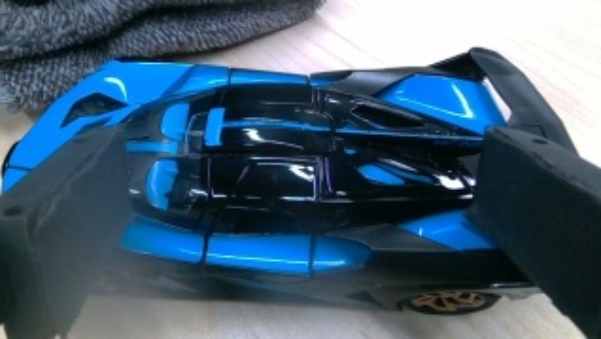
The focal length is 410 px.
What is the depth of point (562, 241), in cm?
6.4
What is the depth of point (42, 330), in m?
0.062
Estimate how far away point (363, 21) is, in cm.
18.4
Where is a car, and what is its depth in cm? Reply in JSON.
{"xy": [301, 175], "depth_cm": 9.5}
